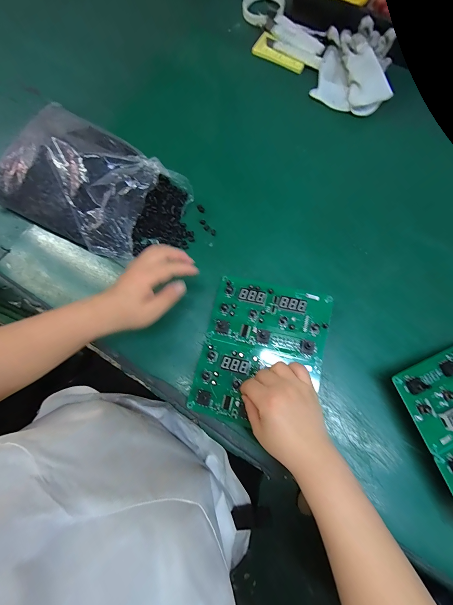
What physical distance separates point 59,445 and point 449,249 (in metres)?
0.599

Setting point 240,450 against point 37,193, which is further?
point 37,193

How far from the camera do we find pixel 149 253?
33.0 centimetres

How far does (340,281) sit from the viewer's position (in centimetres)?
42.0

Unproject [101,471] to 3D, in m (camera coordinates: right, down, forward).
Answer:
(-0.100, 0.135, 0.210)

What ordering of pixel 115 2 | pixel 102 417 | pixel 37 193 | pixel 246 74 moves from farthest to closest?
1. pixel 115 2
2. pixel 246 74
3. pixel 37 193
4. pixel 102 417

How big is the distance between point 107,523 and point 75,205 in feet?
1.265

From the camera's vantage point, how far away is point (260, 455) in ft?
1.167

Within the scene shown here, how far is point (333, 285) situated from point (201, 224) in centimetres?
23.9

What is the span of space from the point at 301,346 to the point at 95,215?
34.5 cm

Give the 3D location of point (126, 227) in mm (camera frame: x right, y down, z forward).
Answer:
(-145, -108, 382)

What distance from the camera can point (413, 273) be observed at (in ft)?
1.370

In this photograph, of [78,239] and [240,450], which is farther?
[78,239]

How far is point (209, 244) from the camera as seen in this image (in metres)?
0.434

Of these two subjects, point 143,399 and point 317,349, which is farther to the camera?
point 143,399

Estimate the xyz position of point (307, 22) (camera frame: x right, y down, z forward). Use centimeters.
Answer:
(17.1, -58.9, 55.2)

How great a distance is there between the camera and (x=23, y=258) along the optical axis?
43.1 cm

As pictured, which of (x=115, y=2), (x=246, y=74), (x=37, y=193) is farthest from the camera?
(x=115, y=2)

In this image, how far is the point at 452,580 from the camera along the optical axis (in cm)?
31.9

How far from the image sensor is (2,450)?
193mm

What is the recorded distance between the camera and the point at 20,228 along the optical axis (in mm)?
450

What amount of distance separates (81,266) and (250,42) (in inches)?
22.98

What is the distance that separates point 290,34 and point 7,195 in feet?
2.032
